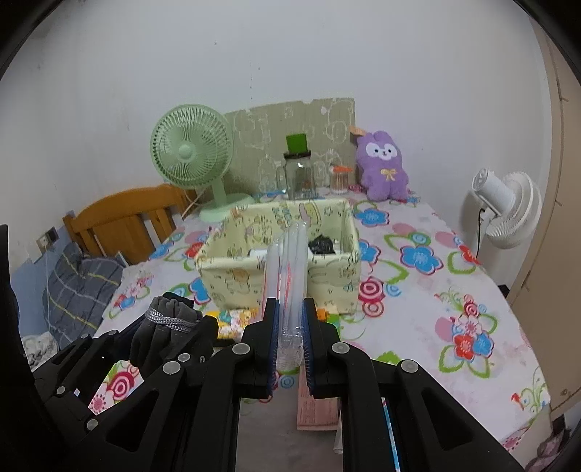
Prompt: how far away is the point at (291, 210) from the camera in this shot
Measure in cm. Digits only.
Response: 36.2

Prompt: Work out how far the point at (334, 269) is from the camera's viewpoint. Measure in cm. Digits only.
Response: 23.2

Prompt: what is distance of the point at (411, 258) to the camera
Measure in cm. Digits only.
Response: 34.6

